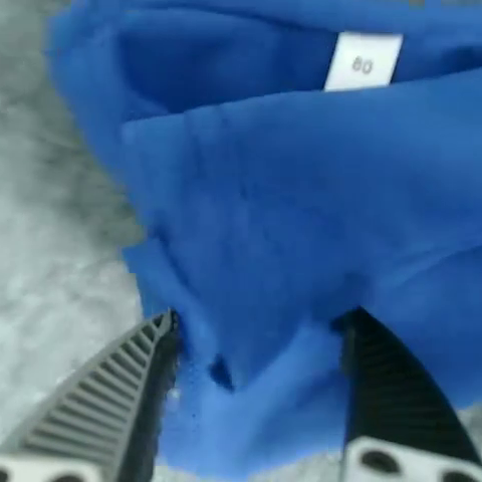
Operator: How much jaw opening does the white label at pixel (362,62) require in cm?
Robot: 1.4 centimeters
